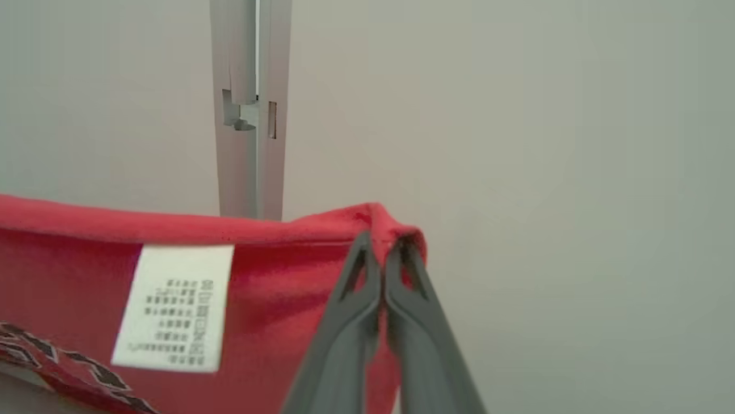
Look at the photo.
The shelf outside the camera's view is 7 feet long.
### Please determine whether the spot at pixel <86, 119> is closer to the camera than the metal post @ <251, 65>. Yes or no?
no

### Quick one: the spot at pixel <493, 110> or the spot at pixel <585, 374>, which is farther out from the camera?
The spot at pixel <585, 374> is further.

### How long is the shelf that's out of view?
7 feet

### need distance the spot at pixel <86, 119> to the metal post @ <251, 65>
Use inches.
I'd say 8.2 inches.

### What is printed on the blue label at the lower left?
The label is white, with rows of dark printed characters

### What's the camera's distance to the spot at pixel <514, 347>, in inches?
The camera is 16.7 inches from the spot at pixel <514, 347>.

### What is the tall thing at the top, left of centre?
A grey metal post with slots

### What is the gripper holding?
A piece of red fabric

